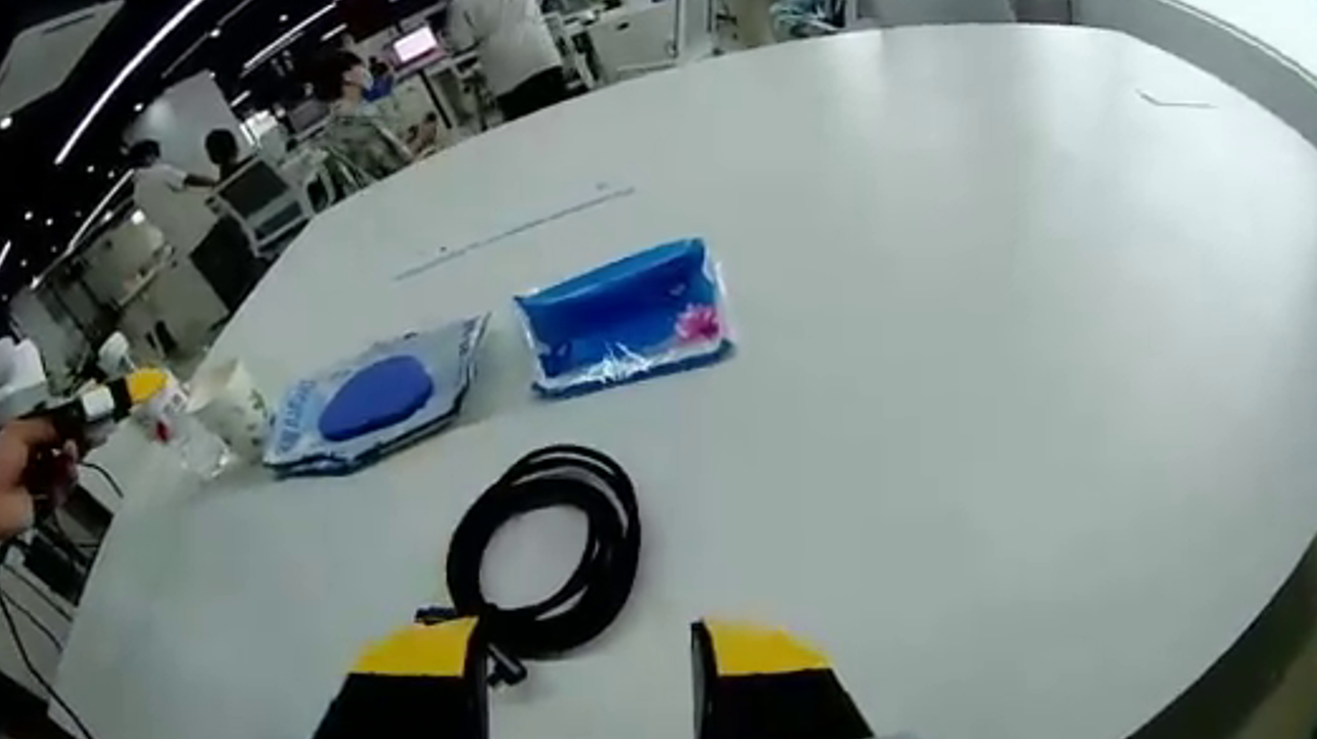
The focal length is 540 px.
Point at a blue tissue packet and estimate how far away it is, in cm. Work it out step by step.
Location: (639, 319)
Edge pixels: (532, 340), (723, 294)
Span in pixels = sqrt((723 - 532)^2 + (340 - 294)^2) = 196 px
True span: about 12.9 cm
Distance from the camera = focal length * true span / span in pixels = 540 * 12.9 / 196 = 35.5 cm
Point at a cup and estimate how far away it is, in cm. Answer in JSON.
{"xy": [225, 402], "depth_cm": 38.5}
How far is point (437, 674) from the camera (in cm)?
8.2
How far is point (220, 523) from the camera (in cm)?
38.5
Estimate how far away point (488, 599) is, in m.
0.250
